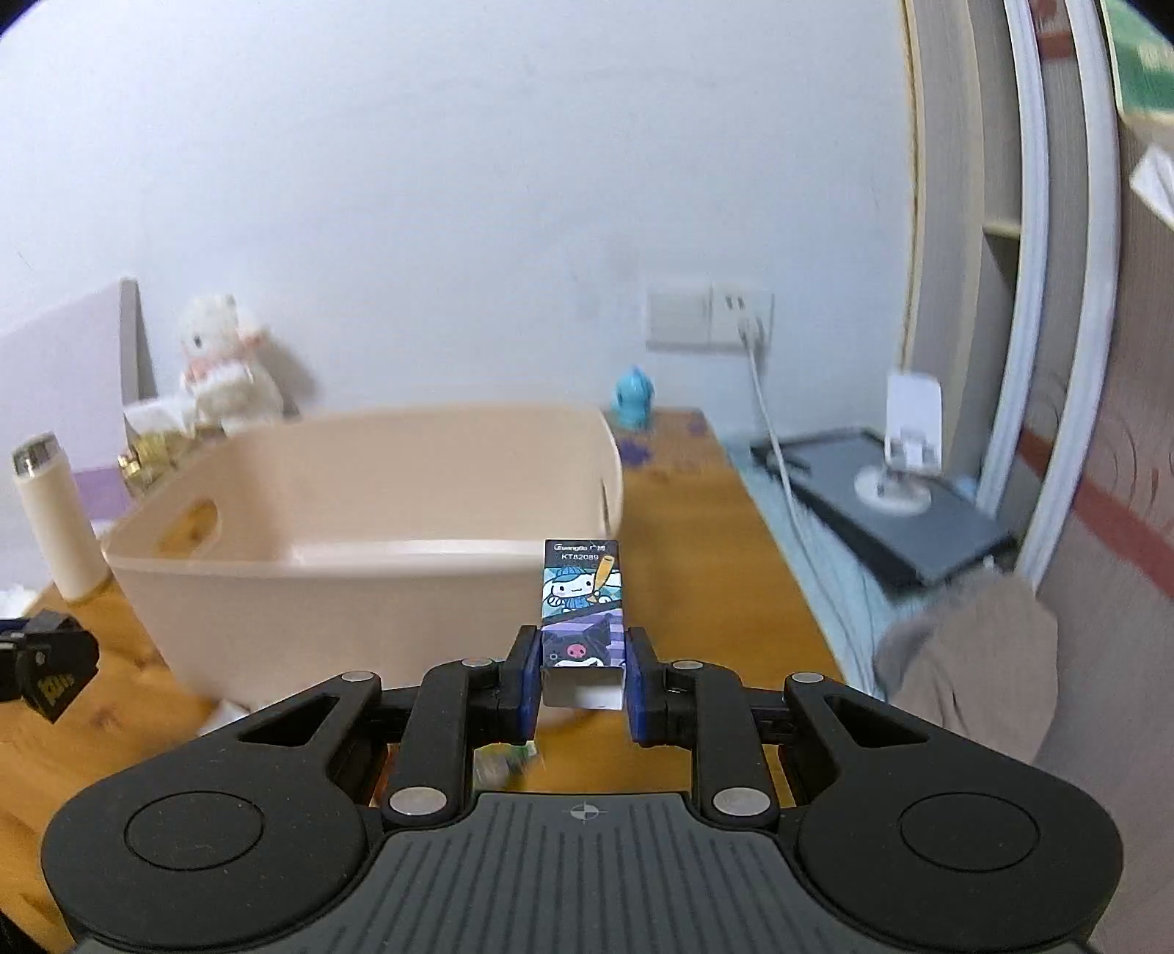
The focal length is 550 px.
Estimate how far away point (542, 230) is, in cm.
61.8
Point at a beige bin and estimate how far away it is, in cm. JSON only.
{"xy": [320, 548], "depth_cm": 42.7}
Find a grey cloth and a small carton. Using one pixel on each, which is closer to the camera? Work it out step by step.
Grey cloth: at (972, 664), depth ~ 38.6 cm
Small carton: at (580, 577), depth ~ 14.9 cm
Compare the depths: 14.9 < 38.6
Closer: small carton
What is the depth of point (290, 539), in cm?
42.0
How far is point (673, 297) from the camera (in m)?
0.658
